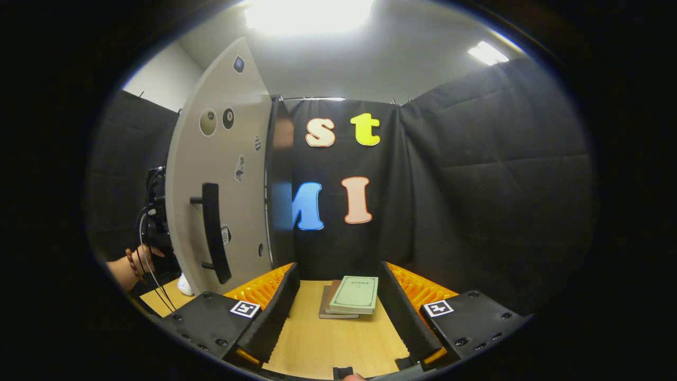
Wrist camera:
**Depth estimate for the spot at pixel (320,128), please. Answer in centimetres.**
About 100.6 cm.

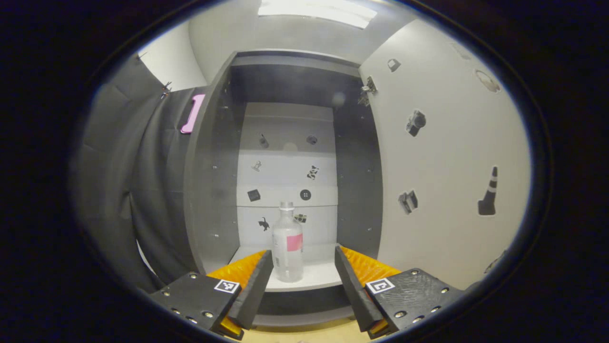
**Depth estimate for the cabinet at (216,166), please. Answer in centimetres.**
About 31.4 cm.

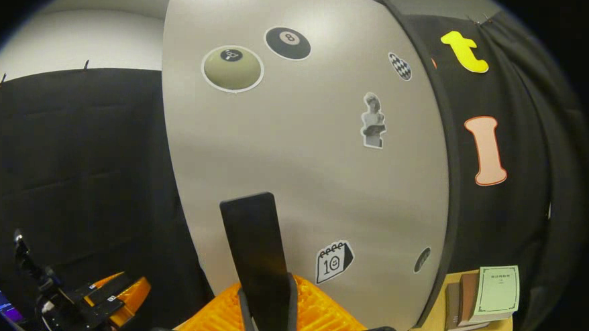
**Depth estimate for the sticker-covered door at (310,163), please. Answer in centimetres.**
About 17.8 cm.

